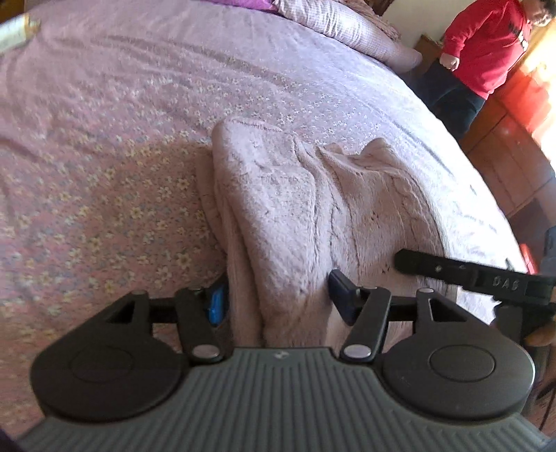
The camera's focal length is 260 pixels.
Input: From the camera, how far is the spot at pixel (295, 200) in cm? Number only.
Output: 15.5
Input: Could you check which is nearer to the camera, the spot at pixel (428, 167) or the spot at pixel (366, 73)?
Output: spot at pixel (428, 167)
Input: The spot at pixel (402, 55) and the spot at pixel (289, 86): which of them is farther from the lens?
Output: spot at pixel (402, 55)
